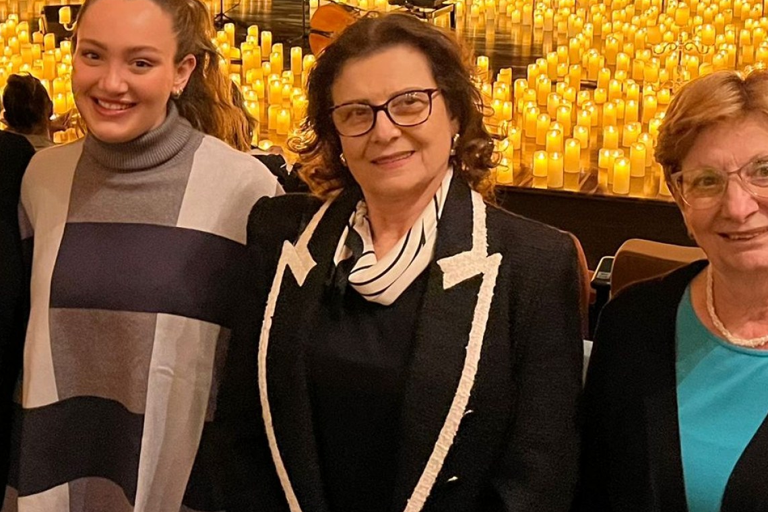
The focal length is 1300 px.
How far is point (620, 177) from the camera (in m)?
4.422
